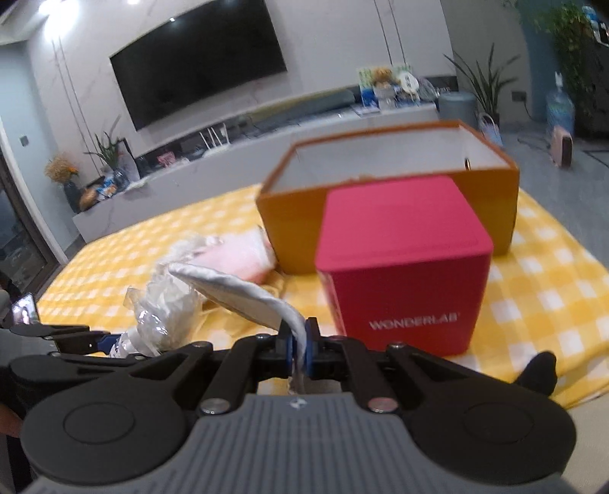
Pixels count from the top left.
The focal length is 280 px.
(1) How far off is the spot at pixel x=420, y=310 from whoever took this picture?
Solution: 7.4 inches
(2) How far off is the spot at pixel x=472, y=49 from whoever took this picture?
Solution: 53.9 inches
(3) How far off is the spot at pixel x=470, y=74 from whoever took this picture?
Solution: 58.4 inches
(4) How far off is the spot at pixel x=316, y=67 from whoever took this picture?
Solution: 63.2 inches
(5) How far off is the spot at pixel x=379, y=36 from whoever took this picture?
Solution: 56.4 inches
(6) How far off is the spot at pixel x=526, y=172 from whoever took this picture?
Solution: 46.6 inches
